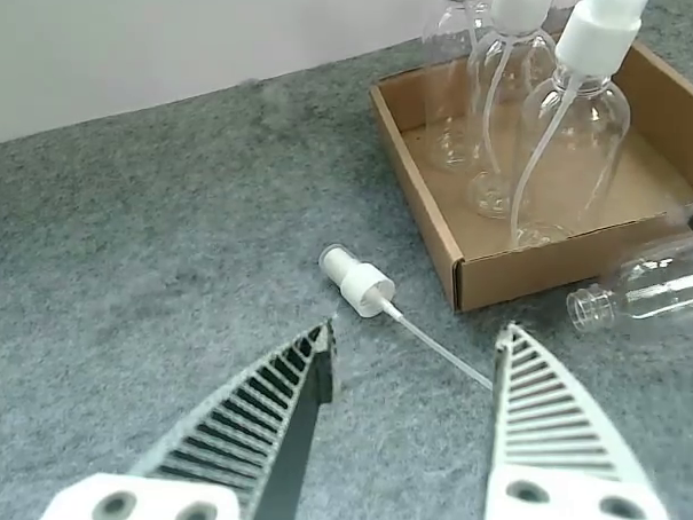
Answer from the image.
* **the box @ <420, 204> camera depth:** 25.5 centimeters
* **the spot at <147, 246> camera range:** 32.3 centimeters
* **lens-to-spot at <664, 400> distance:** 21.1 centimeters
